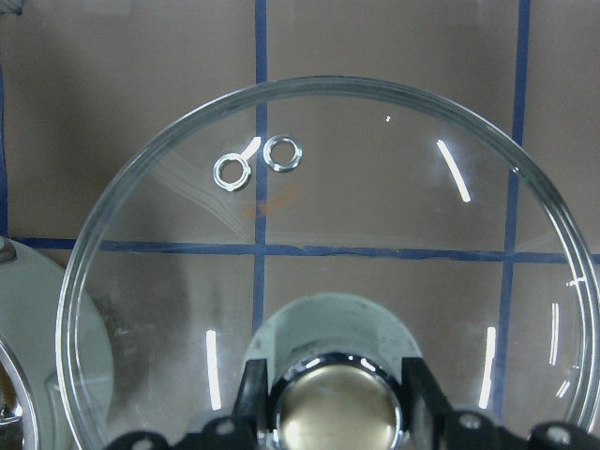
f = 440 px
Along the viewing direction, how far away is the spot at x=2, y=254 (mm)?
roughly 335 mm
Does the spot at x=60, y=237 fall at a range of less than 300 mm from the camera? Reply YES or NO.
NO
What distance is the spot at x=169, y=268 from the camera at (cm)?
roughly 40.8 cm
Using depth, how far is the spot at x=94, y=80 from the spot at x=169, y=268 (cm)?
roughly 18.4 cm
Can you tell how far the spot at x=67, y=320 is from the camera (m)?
roughly 0.197 m
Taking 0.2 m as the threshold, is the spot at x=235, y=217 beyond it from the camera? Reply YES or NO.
YES
